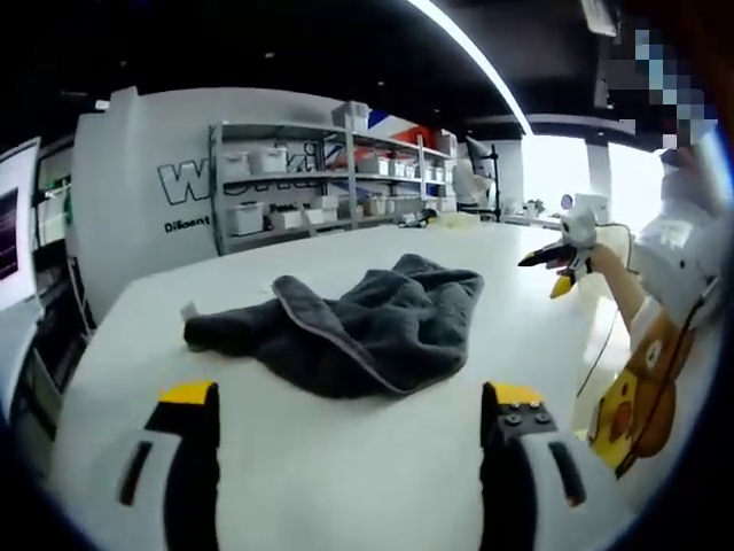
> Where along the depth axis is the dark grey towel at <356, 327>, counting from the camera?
About 29.8 cm
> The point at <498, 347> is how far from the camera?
About 27.1 cm
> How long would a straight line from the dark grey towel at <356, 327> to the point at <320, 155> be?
About 353.0 cm
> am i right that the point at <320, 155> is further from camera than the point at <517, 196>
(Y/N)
N
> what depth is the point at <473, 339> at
About 29.7 cm
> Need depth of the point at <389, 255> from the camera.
About 77.0 cm
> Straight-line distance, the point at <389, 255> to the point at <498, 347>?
About 53.1 cm
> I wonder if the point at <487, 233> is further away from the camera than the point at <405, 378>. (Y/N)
Y
